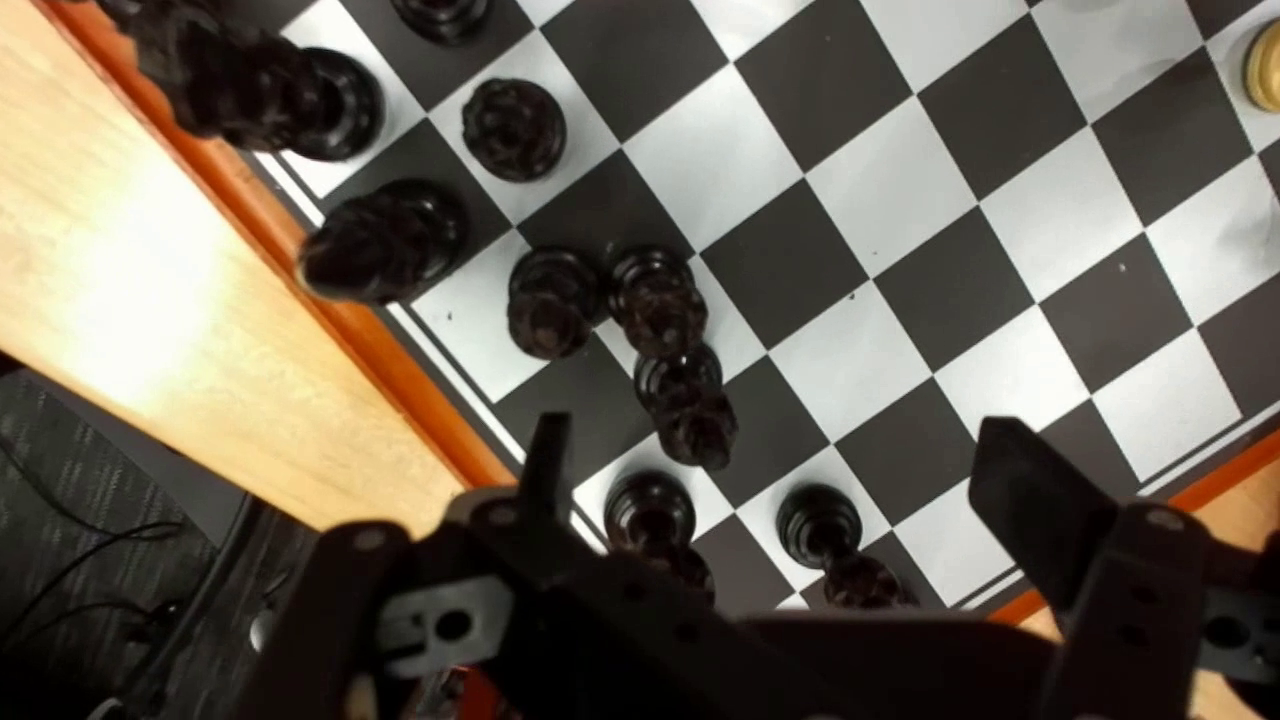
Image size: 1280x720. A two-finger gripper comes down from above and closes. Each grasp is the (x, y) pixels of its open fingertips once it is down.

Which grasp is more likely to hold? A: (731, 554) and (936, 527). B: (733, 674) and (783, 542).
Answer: A

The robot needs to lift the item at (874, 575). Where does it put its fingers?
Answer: [[747, 583], [921, 509]]

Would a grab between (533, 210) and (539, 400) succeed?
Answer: Yes

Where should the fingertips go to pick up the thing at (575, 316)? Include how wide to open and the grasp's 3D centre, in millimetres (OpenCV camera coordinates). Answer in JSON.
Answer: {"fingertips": [[544, 206], [570, 402]], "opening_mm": 53, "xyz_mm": [-22, -14, 194]}

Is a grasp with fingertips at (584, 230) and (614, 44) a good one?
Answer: No

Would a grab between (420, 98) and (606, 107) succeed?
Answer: Yes

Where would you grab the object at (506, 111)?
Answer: [[502, 42], [521, 214]]

